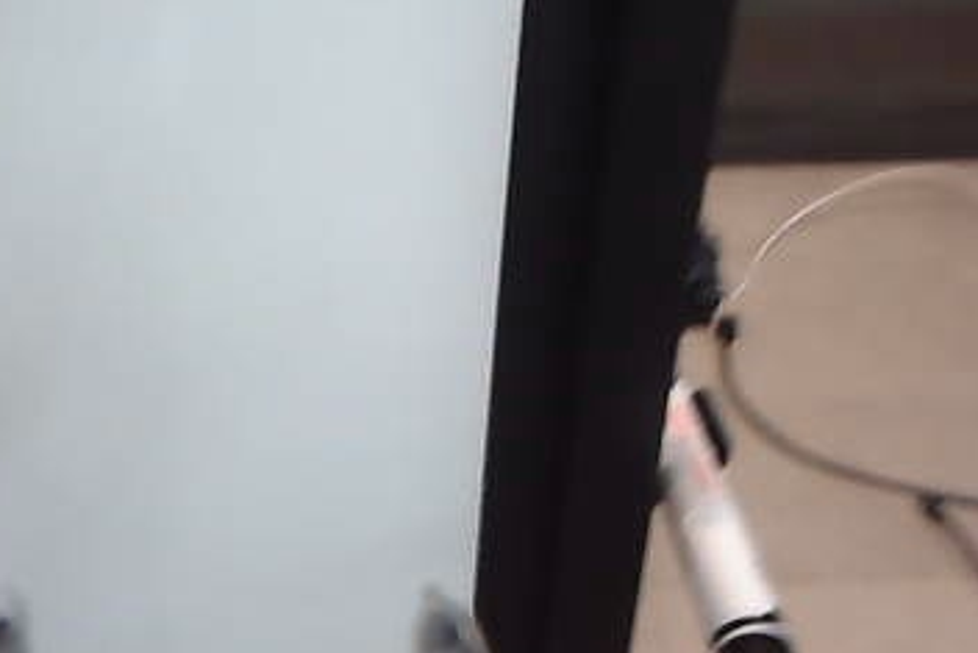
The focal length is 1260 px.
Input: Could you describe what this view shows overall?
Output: A large, pale, smooth surface fills the left side, bordered by a thick black edge running down the middle. To the right, on a tan surface, there is a blurry white pen-like object with black parts and a thin curving cable. The whole picture is rather blurry, with small dark tips showing at the bottom left.
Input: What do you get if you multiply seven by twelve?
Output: Eighty-four
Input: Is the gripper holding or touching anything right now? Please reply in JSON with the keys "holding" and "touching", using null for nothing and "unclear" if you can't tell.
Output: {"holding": null, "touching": "unclear"}
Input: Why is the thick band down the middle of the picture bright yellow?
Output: The band down the middle is actually black, not yellow.
Input: Gripper needs to go left or right to reach the pen at pixel x=718, y=540?
Output: right
